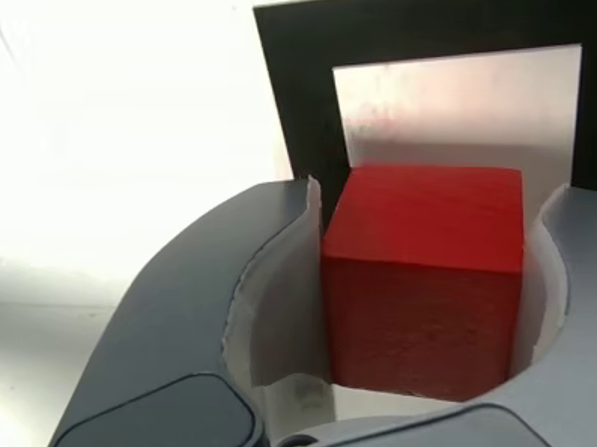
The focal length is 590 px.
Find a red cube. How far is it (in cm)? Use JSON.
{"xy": [421, 273], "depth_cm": 11.3}
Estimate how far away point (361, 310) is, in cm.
12.1
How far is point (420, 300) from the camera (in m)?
0.116
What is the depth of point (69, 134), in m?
0.189
